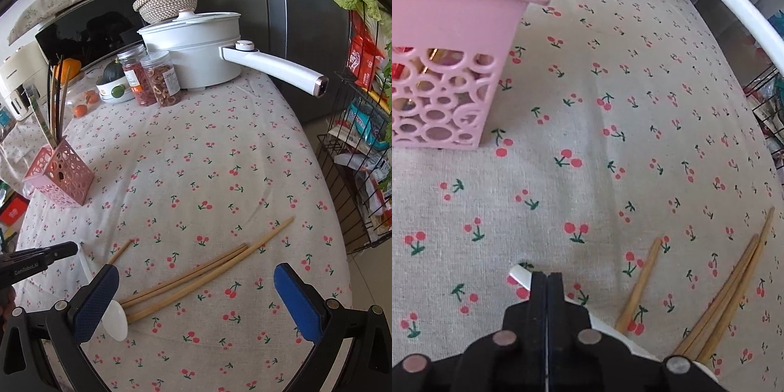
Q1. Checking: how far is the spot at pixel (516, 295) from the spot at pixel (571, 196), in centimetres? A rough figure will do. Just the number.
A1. 6

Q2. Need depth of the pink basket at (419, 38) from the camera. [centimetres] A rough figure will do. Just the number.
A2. 7

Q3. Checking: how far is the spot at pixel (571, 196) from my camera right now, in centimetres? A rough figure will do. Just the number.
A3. 16

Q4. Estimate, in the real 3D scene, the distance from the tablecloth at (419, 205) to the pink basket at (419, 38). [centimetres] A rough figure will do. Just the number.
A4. 8

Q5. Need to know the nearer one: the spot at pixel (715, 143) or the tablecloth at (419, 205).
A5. tablecloth at (419, 205)

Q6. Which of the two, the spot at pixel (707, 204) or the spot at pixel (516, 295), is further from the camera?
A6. spot at pixel (707, 204)

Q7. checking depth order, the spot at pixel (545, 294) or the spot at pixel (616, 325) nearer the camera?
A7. spot at pixel (545, 294)

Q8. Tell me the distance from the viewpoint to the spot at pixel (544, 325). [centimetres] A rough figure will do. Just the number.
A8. 8

